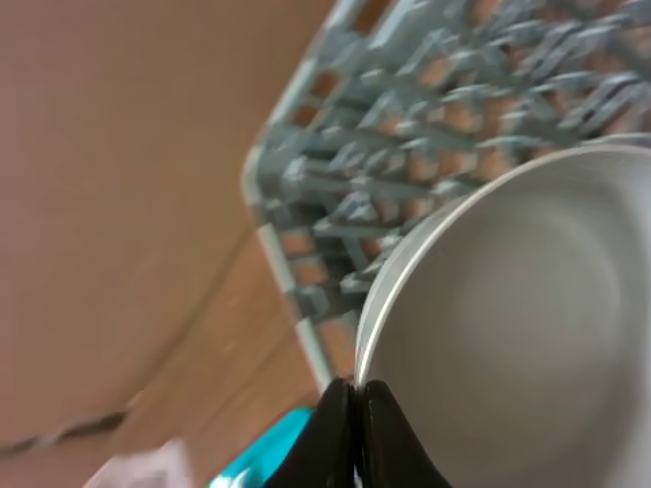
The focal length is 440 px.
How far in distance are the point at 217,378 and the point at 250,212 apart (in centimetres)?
27.5

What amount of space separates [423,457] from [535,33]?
12.51 inches

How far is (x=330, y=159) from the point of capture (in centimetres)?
45.1

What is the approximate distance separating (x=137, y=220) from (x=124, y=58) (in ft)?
0.66

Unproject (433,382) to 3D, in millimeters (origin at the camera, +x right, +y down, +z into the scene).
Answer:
(32, 42, 130)

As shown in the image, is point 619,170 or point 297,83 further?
point 297,83

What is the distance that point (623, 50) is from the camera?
0.25 m

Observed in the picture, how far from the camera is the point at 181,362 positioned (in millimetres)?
793

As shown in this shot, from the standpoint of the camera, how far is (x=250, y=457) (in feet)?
1.92

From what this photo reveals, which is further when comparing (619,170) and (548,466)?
(548,466)

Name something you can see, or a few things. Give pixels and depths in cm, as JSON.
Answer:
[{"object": "grey dishwasher rack", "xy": [497, 82], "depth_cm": 30.9}, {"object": "white bowl", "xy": [578, 298], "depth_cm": 13.3}]

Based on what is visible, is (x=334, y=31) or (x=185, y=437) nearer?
(x=334, y=31)

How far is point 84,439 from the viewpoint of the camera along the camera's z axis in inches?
46.18

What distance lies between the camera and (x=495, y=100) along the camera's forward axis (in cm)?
31.4

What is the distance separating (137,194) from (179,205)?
0.05m

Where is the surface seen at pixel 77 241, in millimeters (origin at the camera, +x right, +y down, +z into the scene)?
(-274, -2, 507)

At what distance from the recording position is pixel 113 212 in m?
0.49

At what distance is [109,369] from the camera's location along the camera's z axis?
816 mm
